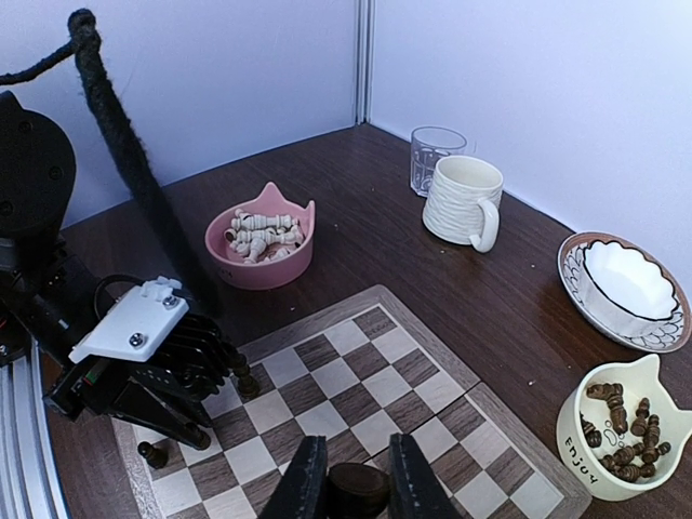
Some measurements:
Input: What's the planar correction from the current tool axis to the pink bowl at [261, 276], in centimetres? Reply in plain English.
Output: To center the pink bowl at [261, 276] on the tool axis, the gripper moves 9.7 cm left and 8.3 cm down.
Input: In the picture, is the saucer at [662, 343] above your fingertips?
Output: Yep.
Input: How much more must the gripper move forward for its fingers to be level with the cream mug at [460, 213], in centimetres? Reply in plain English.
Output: For the fingertips to be even with the cream mug at [460, 213], the arm must advance 35.7 cm.
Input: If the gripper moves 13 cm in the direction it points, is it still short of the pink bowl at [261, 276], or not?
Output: yep
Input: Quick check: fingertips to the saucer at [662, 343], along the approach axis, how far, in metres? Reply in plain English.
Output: The approach depth from the fingertips to the saucer at [662, 343] is about 0.179 m.
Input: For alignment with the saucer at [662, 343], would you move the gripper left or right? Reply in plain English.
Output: The side of the gripper that the saucer at [662, 343] is on is the right.
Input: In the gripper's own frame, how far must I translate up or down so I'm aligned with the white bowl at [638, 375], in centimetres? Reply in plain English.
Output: The TCP, moving up or down in the tool frame to center on the white bowl at [638, 375], needs to go 12.5 cm down.
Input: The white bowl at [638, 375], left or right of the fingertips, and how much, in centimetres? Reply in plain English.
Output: Measured left/right from the fingertips, the white bowl at [638, 375] sits 27.5 cm right.
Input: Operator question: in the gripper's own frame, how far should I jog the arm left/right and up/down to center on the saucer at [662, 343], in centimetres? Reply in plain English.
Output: In the gripper frame, pointing the fingers straight at the saucer at [662, 343] calls for a shift of 35.2 cm right and 12.6 cm down.
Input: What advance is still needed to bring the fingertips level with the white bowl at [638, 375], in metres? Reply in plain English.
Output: The remaining forward travel before the fingers are even with the white bowl at [638, 375] is 0.136 m.
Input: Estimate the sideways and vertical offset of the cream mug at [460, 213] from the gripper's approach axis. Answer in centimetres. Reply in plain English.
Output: In the tool frame, pointing the fingers straight at the cream mug at [460, 213] calls for a shift of 13.0 cm right and 3.9 cm down.
